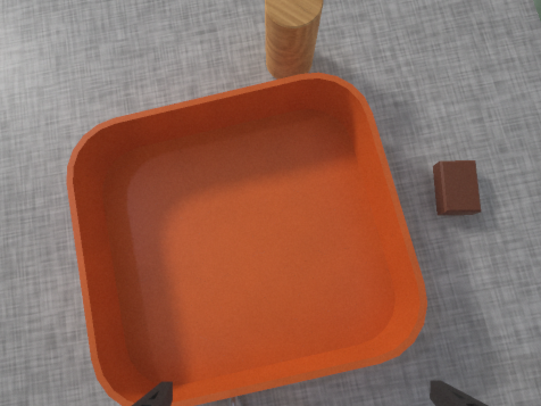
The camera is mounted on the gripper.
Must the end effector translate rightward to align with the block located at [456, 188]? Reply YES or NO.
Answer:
YES
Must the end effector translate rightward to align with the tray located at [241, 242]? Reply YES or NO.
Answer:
NO
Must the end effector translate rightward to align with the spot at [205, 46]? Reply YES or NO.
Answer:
NO
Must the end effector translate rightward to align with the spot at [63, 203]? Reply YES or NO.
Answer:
NO
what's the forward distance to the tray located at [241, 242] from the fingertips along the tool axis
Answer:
Still 99 mm.
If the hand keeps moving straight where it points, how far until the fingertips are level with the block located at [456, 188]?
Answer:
The block located at [456, 188]: 90 mm.
